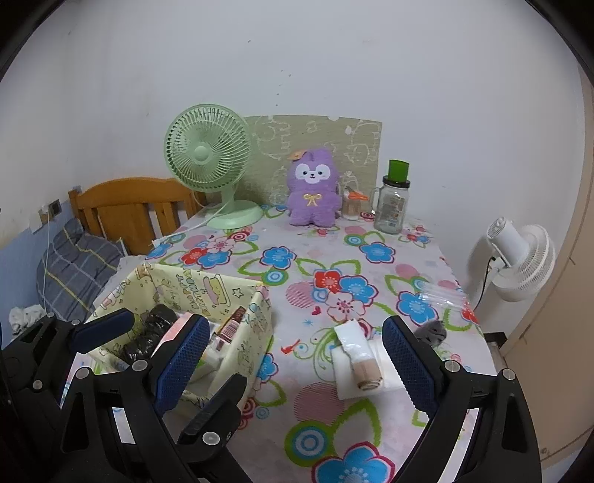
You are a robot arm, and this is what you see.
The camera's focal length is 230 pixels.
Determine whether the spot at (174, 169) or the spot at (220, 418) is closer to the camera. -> Should be the spot at (220, 418).
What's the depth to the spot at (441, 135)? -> The depth is 506 mm.
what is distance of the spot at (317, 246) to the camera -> Approximately 506 mm.
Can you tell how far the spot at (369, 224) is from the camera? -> It's roughly 598 mm from the lens.
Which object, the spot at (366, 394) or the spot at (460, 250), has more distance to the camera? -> My answer is the spot at (460, 250).
